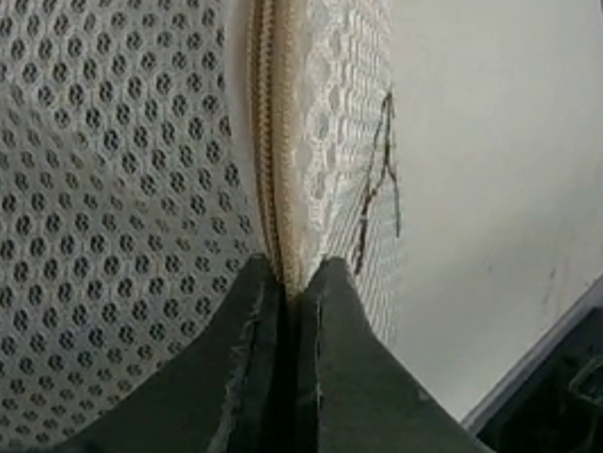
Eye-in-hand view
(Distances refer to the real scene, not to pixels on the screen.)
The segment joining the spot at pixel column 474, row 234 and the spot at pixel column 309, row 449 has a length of 44.9 centimetres.
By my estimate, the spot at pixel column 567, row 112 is 64.3 centimetres from the camera.
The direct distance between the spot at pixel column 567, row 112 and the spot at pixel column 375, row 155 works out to 52.1 centimetres.
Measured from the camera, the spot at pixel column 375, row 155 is 16.1 centimetres away.
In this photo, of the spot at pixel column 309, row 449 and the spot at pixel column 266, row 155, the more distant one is the spot at pixel column 266, row 155.
